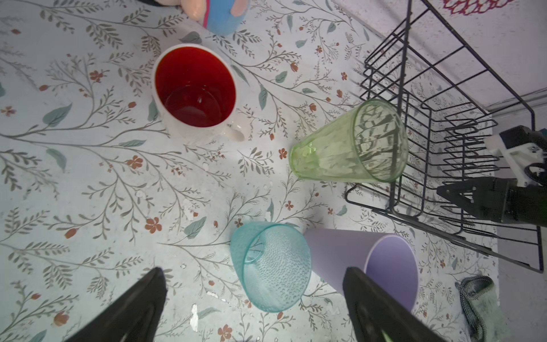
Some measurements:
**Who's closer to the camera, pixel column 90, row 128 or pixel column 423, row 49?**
Pixel column 90, row 128

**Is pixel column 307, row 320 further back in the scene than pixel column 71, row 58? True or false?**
True

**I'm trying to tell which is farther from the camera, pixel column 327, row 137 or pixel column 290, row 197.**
Pixel column 290, row 197

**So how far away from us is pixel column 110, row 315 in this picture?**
~60 millimetres

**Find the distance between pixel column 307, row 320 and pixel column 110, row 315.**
~326 millimetres

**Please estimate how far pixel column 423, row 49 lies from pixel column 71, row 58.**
~734 millimetres

